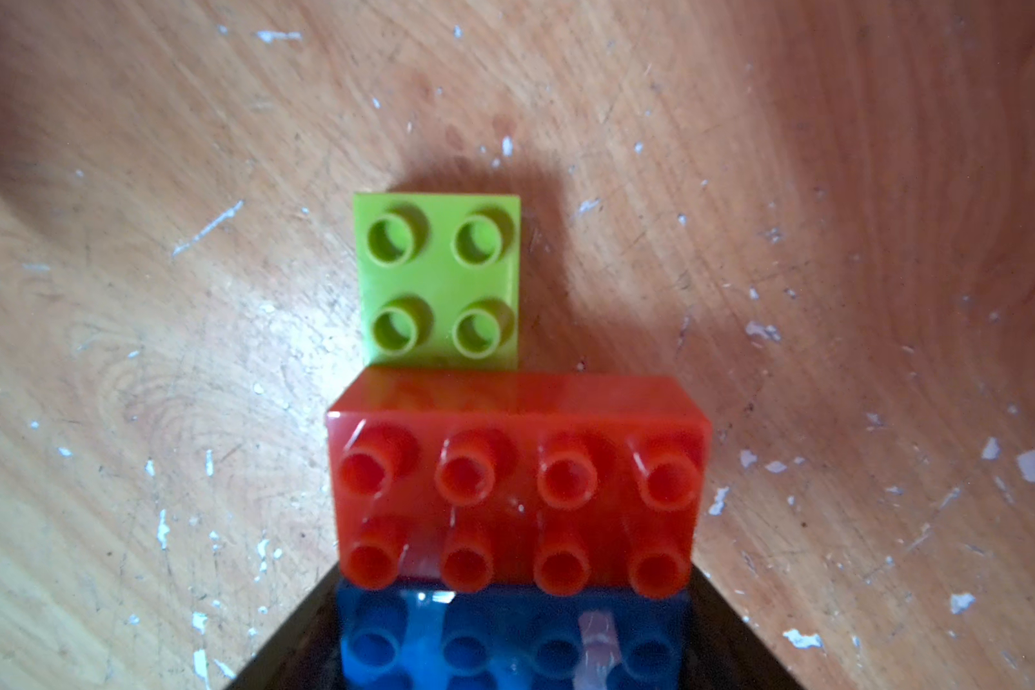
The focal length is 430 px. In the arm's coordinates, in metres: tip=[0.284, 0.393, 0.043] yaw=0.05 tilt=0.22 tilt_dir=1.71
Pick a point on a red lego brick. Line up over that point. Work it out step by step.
Red lego brick: pixel (498, 509)
Where the gripper would land: (516, 579)
Gap right in the image ≈ -0.003 m
Gap up in the image ≈ 0.028 m
Image right, in the arm's axes = (cos(yaw), sin(yaw)) = (cos(0.05), sin(0.05)) = (0.999, 0.050)
Image up, in the arm's axes = (-sin(yaw), cos(yaw)) = (-0.050, 0.999)
Move = gap right × image right + gap up × image up = -0.003 × (0.999, 0.050) + 0.028 × (-0.050, 0.999) = (-0.004, 0.028) m
New position = tip + move = (0.284, 0.393) + (-0.004, 0.028) = (0.280, 0.421) m
Distance to move = √((-0.004)² + 0.028²) = 0.028 m
Lined up already (within 0.02 m)? 0.028 ≥ 0.02, so no
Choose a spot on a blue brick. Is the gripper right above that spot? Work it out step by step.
Blue brick: pixel (507, 656)
Where the gripper would land: (516, 579)
Gap right in the image ≈ -0.001 m
Gap up in the image ≈ 0.002 m
Image right, in the arm's axes = (cos(yaw), sin(yaw)) = (cos(0.05), sin(0.05)) = (0.999, 0.050)
Image up, in the arm's axes = (-sin(yaw), cos(yaw)) = (-0.050, 0.999)
Move = gap right × image right + gap up × image up = -0.001 × (0.999, 0.050) + 0.002 × (-0.050, 0.999) = (-0.001, 0.002) m
New position = tip + move = (0.284, 0.393) + (-0.001, 0.002) = (0.283, 0.395) m
Distance to move = √((-0.001)² + 0.002²) = 0.002 m
Lined up (within 0.02 m)? 0.002 < 0.02, so yes
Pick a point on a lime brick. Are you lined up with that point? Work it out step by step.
Lime brick: pixel (438, 242)
Where the gripper would land: (516, 579)
Gap right in the image ≈ -0.015 m
Gap up in the image ≈ 0.068 m
Image right, in the arm's axes = (cos(yaw), sin(yaw)) = (cos(0.05), sin(0.05)) = (0.999, 0.050)
Image up, in the arm's axes = (-sin(yaw), cos(yaw)) = (-0.050, 0.999)
Move = gap right × image right + gap up × image up = -0.015 × (0.999, 0.050) + 0.068 × (-0.050, 0.999) = (-0.018, 0.067) m
New position = tip + move = (0.284, 0.393) + (-0.018, 0.067) = (0.266, 0.460) m
Distance to move = √((-0.018)² + 0.067²) = 0.069 m
Lined up (within 0.02 m)? 0.069 ≥ 0.02, so no
